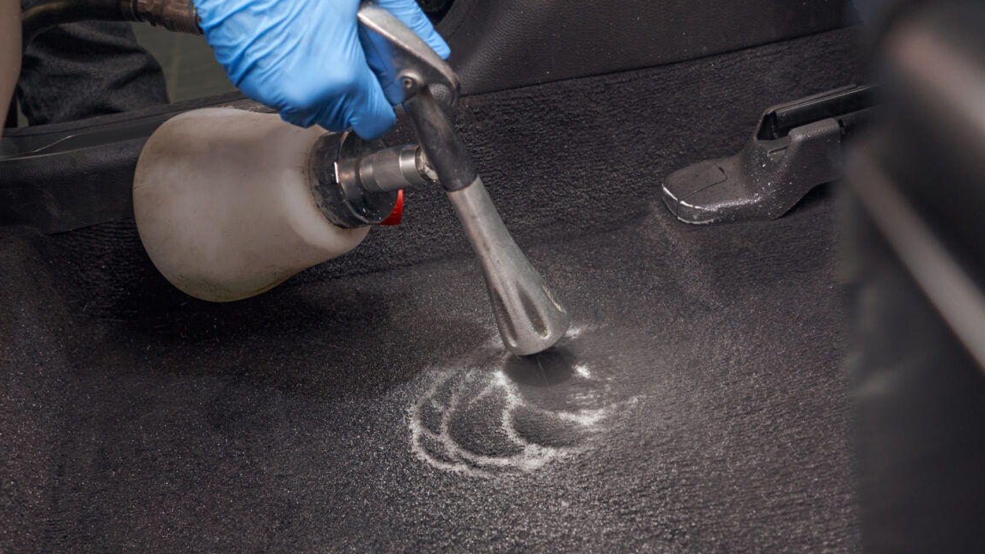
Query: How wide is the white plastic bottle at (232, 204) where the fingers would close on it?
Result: 10.6cm.
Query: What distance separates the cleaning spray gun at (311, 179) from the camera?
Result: 62.4cm.
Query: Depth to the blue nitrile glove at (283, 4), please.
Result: 57.9cm.
